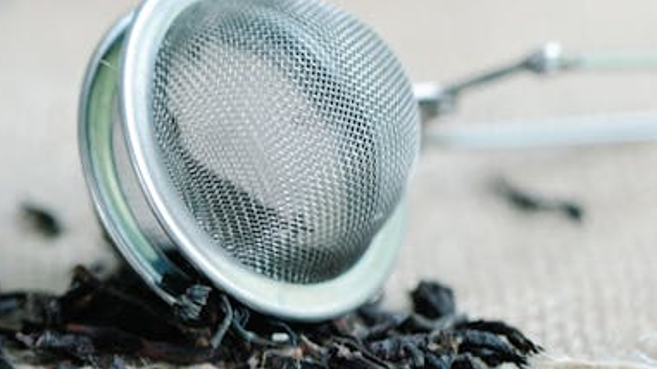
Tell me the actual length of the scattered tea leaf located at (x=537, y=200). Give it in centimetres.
1.5 cm.

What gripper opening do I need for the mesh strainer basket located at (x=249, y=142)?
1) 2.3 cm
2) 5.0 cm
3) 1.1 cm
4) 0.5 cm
2)

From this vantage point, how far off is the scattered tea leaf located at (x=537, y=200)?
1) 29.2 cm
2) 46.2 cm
2)

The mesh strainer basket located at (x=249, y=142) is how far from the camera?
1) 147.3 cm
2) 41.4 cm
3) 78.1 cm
2)

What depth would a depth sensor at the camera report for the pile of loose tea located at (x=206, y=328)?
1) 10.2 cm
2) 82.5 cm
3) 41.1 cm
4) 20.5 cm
3)

